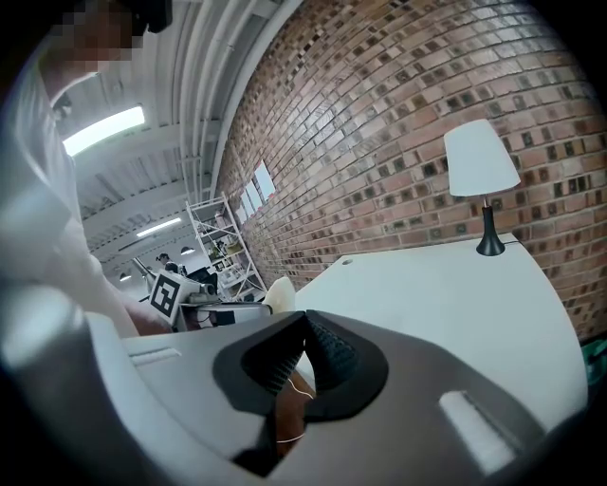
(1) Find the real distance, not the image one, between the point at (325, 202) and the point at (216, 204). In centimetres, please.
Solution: 208.9 cm
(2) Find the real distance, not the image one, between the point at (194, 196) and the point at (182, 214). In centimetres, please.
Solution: 96.8 cm
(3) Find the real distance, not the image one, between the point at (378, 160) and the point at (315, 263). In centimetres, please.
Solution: 80.7 cm
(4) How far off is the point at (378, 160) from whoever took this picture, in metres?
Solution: 0.516 m
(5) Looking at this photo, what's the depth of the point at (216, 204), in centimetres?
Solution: 211.0 cm
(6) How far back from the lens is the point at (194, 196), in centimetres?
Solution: 282.8 cm
